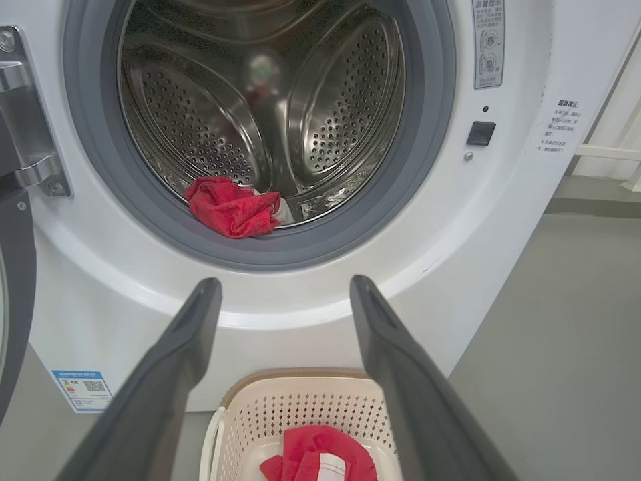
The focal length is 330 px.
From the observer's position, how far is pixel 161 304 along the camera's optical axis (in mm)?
366

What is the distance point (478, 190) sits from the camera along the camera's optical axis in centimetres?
35.2

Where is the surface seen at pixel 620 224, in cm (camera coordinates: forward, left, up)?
(124.1, -107.0, 5.7)

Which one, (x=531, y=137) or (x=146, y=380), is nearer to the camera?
(x=146, y=380)

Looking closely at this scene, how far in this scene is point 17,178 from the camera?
0.754 feet

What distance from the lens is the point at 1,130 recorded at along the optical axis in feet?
0.684

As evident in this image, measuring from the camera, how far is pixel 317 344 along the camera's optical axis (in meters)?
0.439

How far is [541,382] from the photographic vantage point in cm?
64.8

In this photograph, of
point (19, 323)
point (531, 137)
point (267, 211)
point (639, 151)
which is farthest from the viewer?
point (639, 151)

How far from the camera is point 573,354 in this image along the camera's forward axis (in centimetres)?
71.6

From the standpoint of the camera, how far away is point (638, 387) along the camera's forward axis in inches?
26.10

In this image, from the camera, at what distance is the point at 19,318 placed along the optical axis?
239mm

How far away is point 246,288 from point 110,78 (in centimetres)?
25.5

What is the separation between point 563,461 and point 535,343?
0.809ft

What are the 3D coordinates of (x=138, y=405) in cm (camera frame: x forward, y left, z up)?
(5.9, 3.5, -3.2)

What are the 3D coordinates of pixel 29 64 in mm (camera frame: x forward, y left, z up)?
(221, 227, 138)

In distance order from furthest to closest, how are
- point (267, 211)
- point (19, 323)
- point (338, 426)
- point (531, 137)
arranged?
point (338, 426)
point (267, 211)
point (531, 137)
point (19, 323)

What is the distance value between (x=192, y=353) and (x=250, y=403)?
424mm

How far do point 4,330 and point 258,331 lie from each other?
0.829 ft

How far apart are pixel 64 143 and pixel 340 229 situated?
0.281 meters

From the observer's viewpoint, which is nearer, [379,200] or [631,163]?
[379,200]

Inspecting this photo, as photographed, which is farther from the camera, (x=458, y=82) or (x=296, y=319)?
(x=296, y=319)
